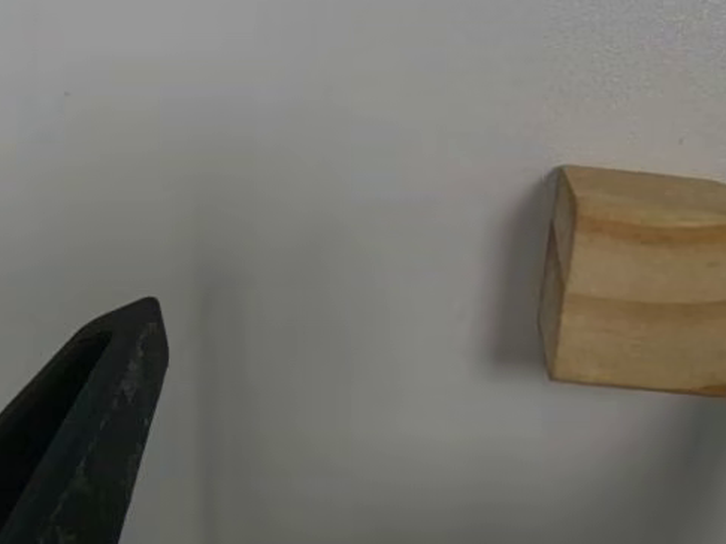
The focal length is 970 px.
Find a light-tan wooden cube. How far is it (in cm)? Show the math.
Pixel: (655, 280)
Endpoints: (641, 389), (663, 175)
Size in pixels = sqrt((663 - 641)^2 + (389 - 175)^2) = 215 px
True size: about 3.0 cm
Depth = focal length * true size / size in pixels = 970 * 3.0 / 215 = 13.5 cm
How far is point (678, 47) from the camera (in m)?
0.135
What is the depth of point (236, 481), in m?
0.163
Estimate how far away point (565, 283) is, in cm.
12.6
